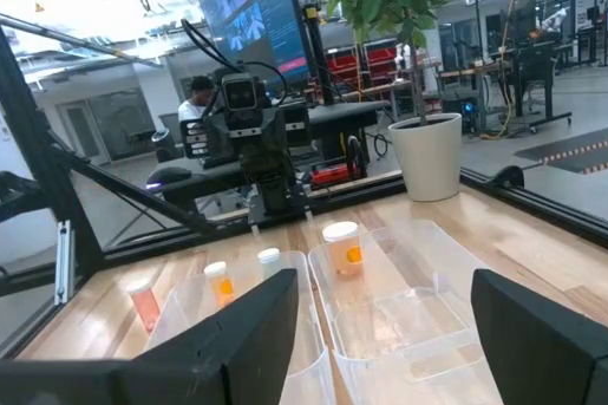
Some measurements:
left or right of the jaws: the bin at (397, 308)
Right.
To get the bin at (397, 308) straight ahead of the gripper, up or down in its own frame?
Down.
